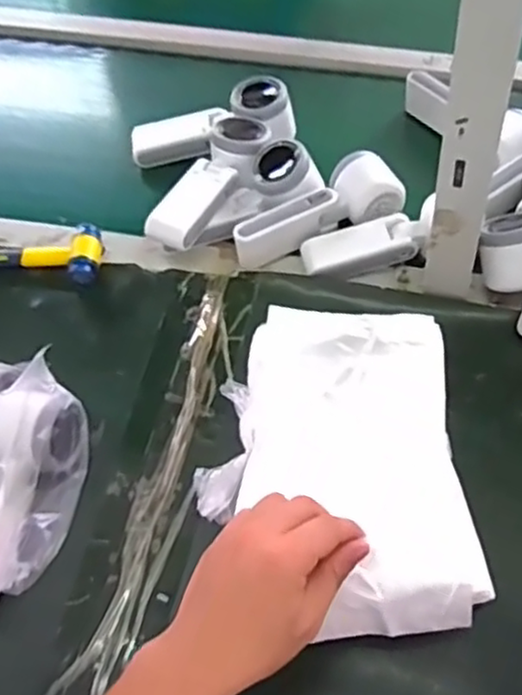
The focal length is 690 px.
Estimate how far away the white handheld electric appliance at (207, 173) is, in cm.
65.9
